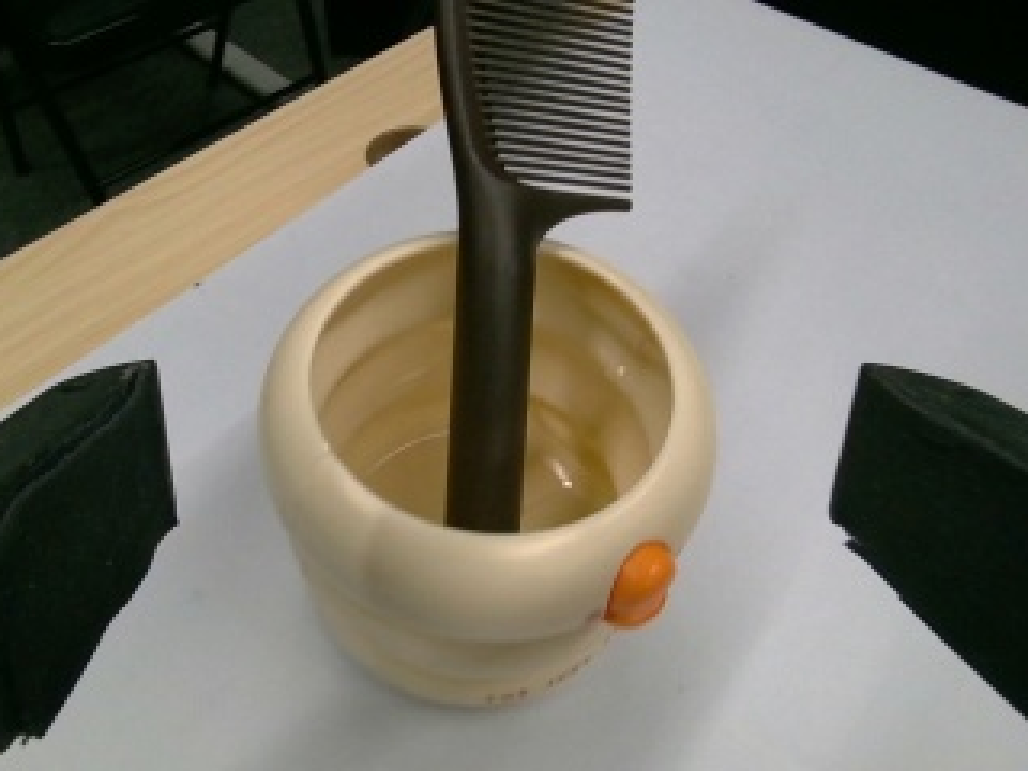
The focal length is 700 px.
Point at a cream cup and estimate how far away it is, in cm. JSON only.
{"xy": [489, 621], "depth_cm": 13.3}
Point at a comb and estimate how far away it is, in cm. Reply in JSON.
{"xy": [502, 306], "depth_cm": 15.1}
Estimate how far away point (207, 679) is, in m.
0.206
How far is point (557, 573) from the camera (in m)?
0.129
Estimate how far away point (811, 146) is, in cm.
36.4
